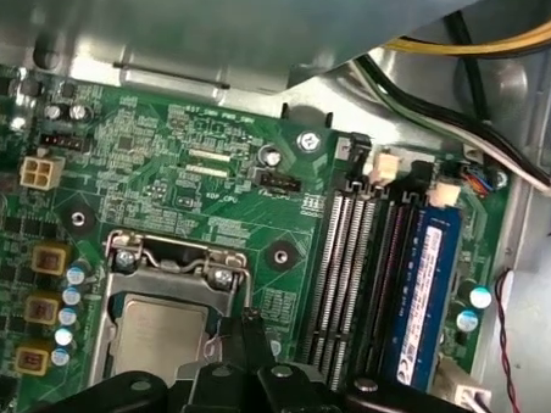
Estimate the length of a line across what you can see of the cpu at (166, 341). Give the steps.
Real size ≈ 3.1 cm
Endpoints: (116, 332), (202, 349)
Apparent size = √((202 - 116)² + (349 - 332)²) = 88 px
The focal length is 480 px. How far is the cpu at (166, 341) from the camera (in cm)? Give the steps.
Distance = focal length · real size / apparent size = 480 · 3.1 / 88 = 16.9 cm
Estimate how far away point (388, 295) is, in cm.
17.4
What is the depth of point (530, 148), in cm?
18.9
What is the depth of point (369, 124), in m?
0.187
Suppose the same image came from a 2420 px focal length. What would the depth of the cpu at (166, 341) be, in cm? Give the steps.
Distance = focal length · real size / apparent size = 2420 · 3.1 / 88 = 85.2 cm
